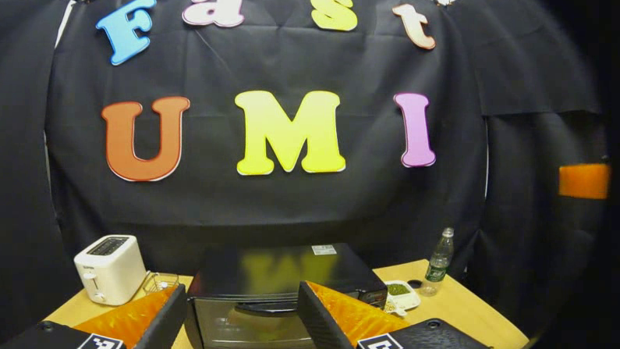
Looking through the camera, pixel (x=228, y=182) is about 668 mm away.
Depth-wise, pixel (x=108, y=33) exceeds pixel (x=363, y=290) by 203 mm.
Between pixel (x=177, y=76) and pixel (x=312, y=322), the one more in the foreground is pixel (x=312, y=322).
The depth of pixel (x=395, y=254) minus the depth of pixel (x=200, y=128) comes out to 156 mm.
The 3D distance between pixel (x=228, y=182) and pixel (x=363, y=290) comes to 492 mm.
